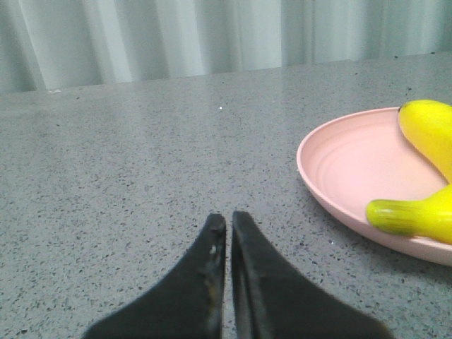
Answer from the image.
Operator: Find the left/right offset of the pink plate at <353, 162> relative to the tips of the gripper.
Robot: right: 11.1 cm
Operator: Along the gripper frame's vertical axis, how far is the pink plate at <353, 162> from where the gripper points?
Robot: down: 3.8 cm
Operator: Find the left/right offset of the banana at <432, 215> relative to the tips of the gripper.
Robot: right: 10.2 cm
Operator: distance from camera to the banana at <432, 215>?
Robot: 17.2 cm
